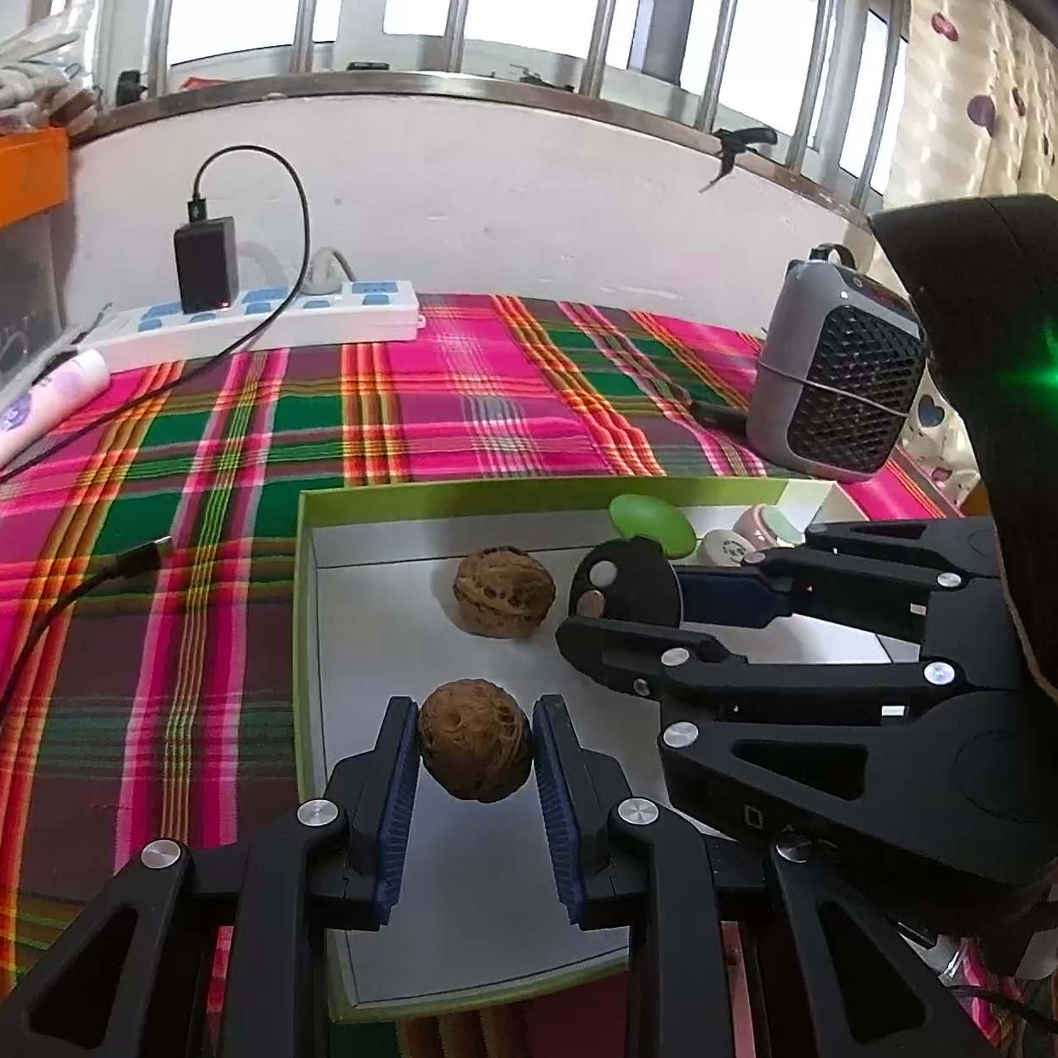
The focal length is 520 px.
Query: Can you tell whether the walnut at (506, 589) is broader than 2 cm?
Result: Yep
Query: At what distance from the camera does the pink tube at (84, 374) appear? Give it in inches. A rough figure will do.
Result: In camera coordinates, the pink tube at (84, 374) has a depth of 9 in.
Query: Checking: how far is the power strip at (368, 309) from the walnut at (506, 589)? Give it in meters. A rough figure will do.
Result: The direct distance between the power strip at (368, 309) and the walnut at (506, 589) works out to 0.25 m.
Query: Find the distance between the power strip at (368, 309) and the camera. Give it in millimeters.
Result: The estimated depth of the power strip at (368, 309) from the camera is 313 mm.
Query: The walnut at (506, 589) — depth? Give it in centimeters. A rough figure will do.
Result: From the viewpoint of this photo, the walnut at (506, 589) is 16 cm away.
